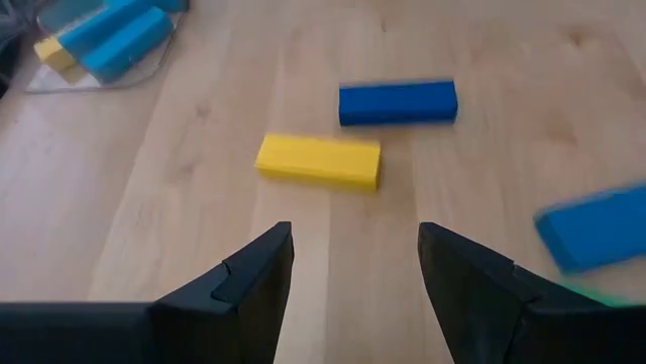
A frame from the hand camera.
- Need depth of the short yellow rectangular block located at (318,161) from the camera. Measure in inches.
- roughly 7.4 in
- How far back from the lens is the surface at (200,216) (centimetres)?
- roughly 19.9 cm
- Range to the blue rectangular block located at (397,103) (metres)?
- roughly 0.198 m
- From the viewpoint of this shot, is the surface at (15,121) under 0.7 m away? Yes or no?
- yes
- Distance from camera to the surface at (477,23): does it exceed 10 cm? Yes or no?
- yes
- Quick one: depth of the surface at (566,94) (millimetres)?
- roughly 199 mm
